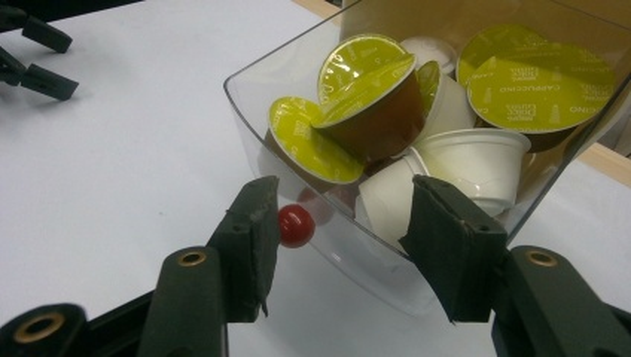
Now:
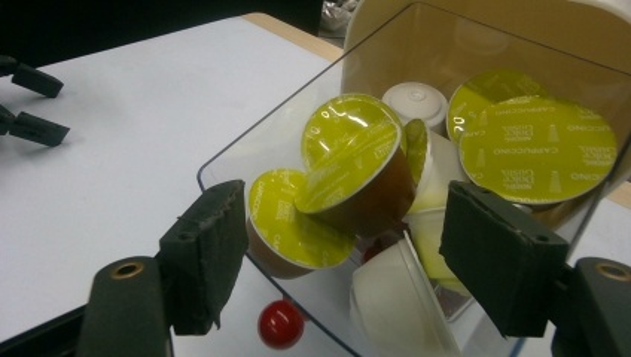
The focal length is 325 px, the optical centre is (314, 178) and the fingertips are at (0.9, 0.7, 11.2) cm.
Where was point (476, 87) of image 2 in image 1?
[487, 39]
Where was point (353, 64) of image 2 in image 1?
[368, 18]
